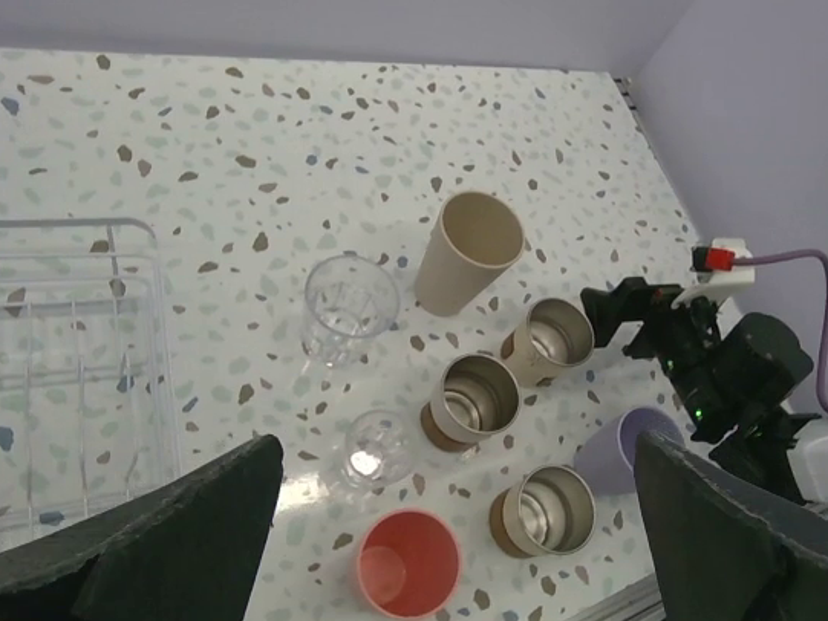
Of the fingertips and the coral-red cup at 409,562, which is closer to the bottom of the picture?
the coral-red cup at 409,562
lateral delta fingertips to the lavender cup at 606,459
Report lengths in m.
right 0.120 m
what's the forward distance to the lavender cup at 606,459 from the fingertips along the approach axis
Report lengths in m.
about 0.215 m
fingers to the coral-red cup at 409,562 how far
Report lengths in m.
about 0.406 m
